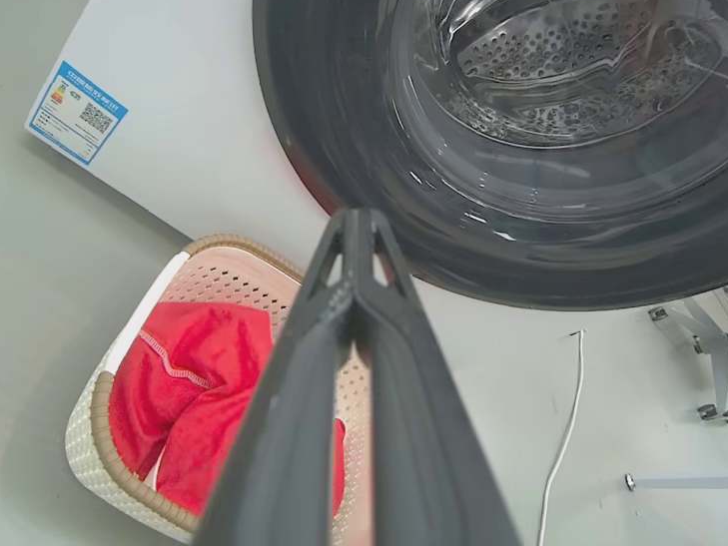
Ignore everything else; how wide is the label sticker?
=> approx. 7cm
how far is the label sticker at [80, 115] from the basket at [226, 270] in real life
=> approx. 21cm
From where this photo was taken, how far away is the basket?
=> approx. 49cm
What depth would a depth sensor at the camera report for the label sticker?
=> approx. 47cm
